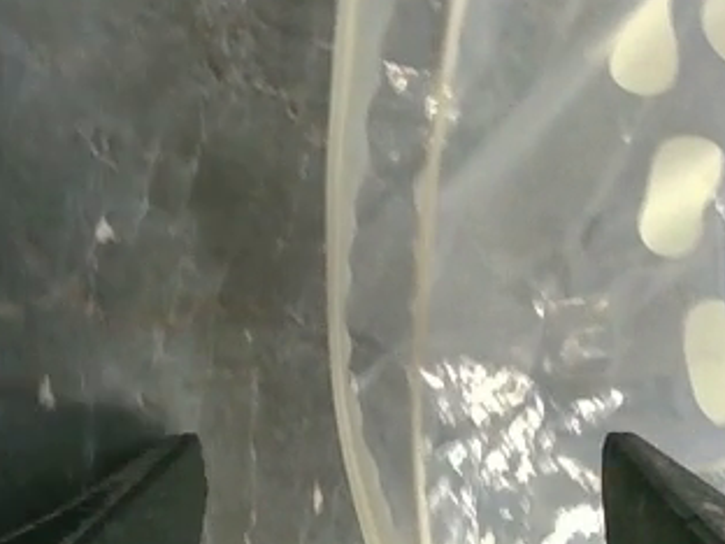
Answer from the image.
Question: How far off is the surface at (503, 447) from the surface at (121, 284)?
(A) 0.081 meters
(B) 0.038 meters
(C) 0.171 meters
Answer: (A)

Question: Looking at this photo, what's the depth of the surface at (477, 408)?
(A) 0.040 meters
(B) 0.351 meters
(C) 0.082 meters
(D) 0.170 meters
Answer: (D)

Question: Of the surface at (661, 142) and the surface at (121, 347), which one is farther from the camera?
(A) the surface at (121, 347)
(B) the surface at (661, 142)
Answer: (B)

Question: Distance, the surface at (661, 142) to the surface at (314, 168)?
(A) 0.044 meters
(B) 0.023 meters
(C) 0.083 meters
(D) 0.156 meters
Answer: (C)

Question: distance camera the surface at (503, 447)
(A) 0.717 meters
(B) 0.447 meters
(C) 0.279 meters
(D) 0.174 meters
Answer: (D)

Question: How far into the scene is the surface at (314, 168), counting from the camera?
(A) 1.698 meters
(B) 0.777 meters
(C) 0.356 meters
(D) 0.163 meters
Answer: (D)

